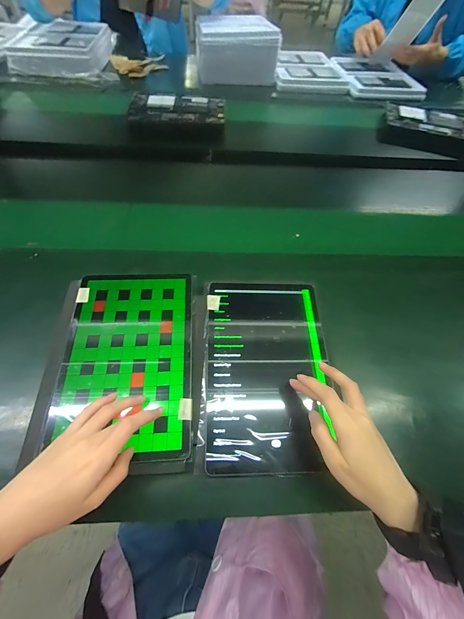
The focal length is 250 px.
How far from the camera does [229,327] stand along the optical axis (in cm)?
35.8

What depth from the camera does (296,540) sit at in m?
0.44

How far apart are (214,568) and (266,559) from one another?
7.5cm

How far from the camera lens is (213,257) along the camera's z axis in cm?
46.3

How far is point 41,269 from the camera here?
0.42 m

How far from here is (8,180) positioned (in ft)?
2.18

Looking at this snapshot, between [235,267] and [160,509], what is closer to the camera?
[160,509]

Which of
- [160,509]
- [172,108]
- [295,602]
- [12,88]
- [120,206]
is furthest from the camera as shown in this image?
[12,88]

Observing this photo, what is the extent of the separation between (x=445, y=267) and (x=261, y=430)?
0.46m

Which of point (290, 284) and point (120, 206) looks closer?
point (290, 284)

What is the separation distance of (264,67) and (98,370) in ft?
3.26

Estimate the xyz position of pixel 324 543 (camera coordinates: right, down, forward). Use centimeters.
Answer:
(32.1, 81.4, 85.7)

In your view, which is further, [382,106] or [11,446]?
[382,106]

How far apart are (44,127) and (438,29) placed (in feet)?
4.08

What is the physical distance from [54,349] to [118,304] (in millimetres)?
102

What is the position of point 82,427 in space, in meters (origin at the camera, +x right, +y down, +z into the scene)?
(-0.149, 0.118, 0.243)

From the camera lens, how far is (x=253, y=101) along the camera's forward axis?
0.86 metres

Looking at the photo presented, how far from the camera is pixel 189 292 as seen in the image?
382mm

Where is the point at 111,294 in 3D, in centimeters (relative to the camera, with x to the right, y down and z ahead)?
(-17.9, -2.1, 36.9)

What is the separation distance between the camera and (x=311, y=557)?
0.44 meters

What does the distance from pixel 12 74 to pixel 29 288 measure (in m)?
0.83

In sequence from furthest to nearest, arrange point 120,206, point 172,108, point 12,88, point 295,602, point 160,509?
point 12,88 > point 172,108 > point 120,206 > point 295,602 > point 160,509

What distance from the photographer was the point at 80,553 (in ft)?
2.50
